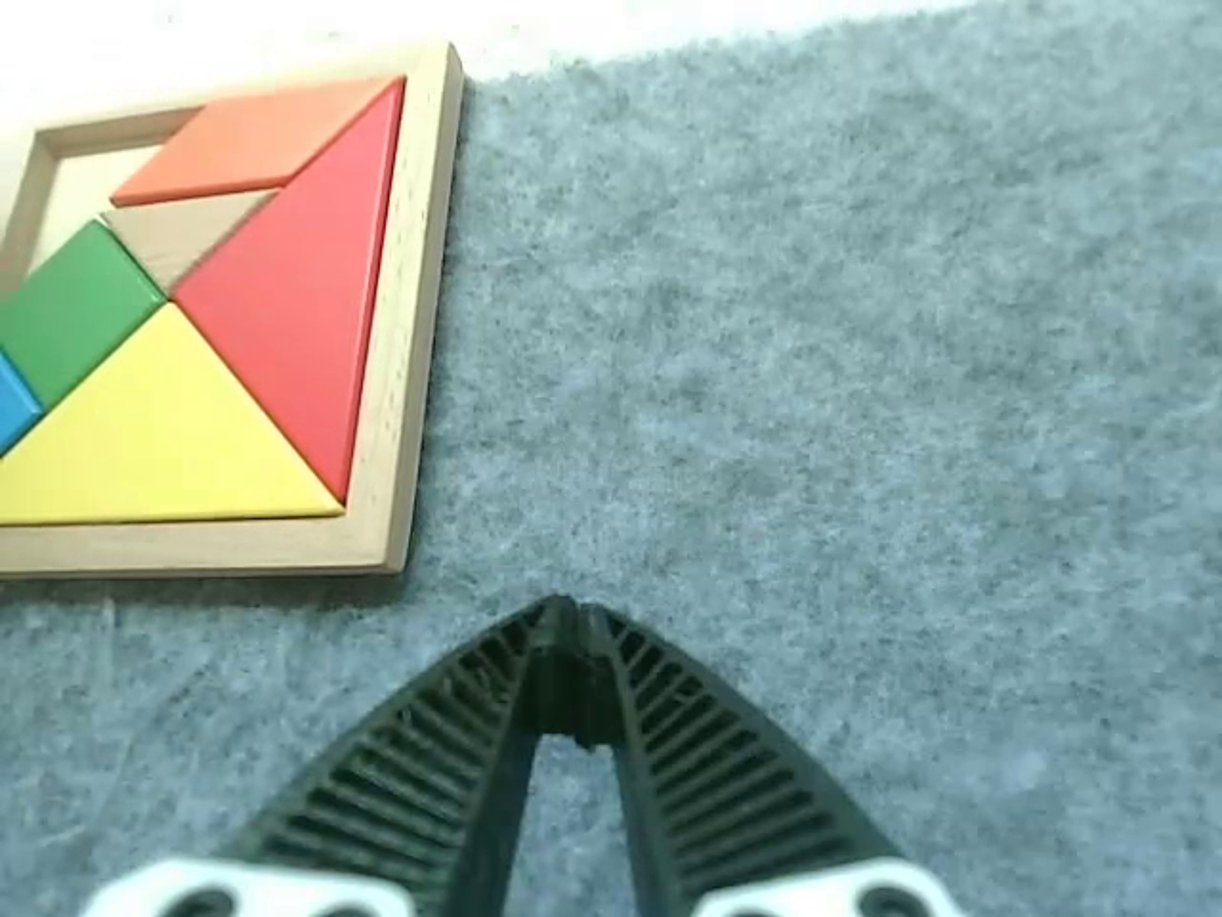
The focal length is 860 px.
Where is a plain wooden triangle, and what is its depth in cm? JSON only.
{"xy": [167, 237], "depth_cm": 19.1}
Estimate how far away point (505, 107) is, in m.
0.20
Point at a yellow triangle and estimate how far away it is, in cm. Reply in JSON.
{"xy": [159, 440], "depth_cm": 17.5}
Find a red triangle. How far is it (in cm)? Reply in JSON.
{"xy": [281, 297], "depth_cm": 17.9}
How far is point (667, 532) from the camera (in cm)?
15.8
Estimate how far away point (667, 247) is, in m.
0.18
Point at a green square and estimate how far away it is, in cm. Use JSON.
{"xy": [86, 297], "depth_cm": 19.0}
